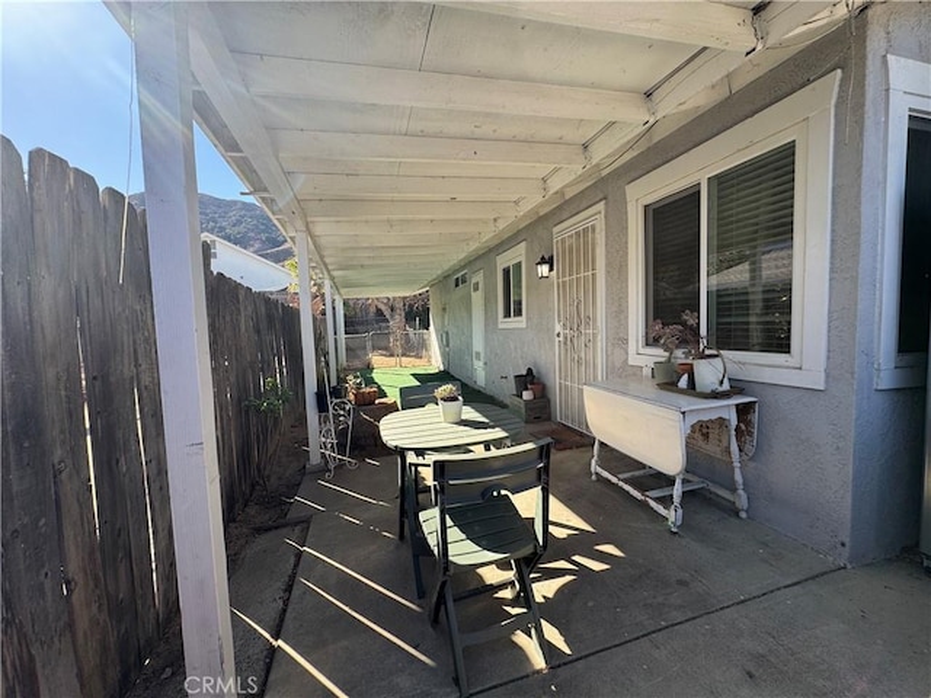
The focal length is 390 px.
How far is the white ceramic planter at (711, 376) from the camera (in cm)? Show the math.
Opposite edges: (710, 355), (710, 393)
Physical span ≈ 24.3 cm
Span in the image = 393 − 355 = 38 px
Depth = focal length × physical span / span in the image = 390 × 24.3 / 38 = 249.4 cm
